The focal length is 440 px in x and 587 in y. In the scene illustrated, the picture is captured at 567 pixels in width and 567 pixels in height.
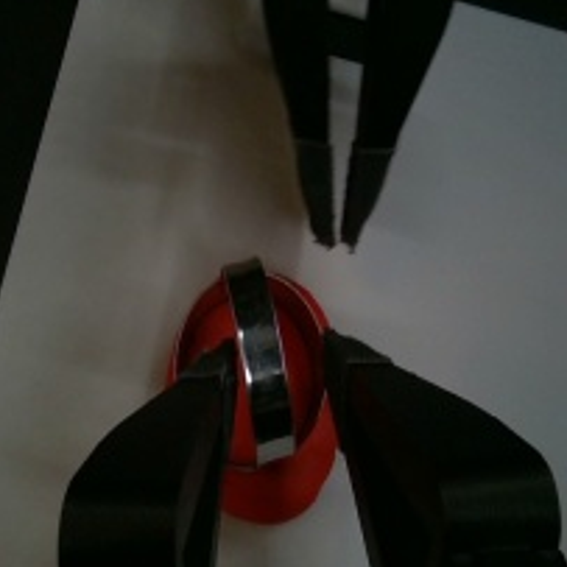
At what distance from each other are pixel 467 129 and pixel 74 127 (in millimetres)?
217

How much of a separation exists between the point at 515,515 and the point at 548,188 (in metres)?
0.227

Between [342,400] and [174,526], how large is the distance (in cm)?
6.6

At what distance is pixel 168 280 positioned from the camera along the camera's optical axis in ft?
0.698

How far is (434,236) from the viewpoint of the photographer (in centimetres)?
24.0

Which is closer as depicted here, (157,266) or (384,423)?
(384,423)

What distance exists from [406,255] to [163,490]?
18.9 centimetres

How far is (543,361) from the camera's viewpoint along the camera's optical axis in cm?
23.5

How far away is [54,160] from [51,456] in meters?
0.110

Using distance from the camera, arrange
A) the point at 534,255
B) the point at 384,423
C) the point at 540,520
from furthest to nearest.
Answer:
the point at 534,255
the point at 384,423
the point at 540,520

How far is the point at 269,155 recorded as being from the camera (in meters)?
0.235

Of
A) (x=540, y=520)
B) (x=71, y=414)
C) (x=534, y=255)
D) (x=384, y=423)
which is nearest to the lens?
(x=540, y=520)

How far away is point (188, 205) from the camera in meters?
0.223

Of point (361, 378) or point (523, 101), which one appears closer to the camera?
point (361, 378)

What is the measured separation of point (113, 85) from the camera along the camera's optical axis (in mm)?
230

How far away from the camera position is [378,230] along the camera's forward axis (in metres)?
0.236

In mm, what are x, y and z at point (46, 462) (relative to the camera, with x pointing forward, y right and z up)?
(188, -107, -60)

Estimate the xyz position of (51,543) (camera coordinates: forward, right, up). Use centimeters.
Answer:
(18.2, -10.2, -8.5)

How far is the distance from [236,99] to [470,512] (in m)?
0.205

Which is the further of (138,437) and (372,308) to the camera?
(372,308)

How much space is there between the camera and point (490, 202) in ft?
0.819

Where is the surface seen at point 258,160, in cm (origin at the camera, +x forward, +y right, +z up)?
(23.4, -1.4, 4.9)

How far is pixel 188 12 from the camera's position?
24.5cm
